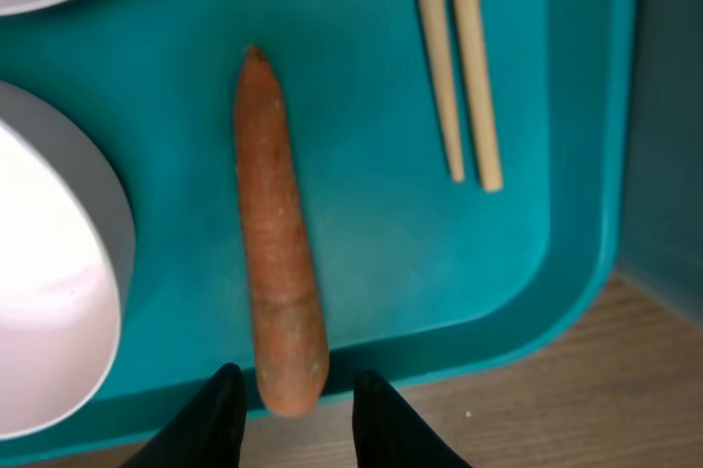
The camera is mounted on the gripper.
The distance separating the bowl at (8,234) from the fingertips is 13 centimeters.
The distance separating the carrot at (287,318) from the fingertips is 5 centimeters.
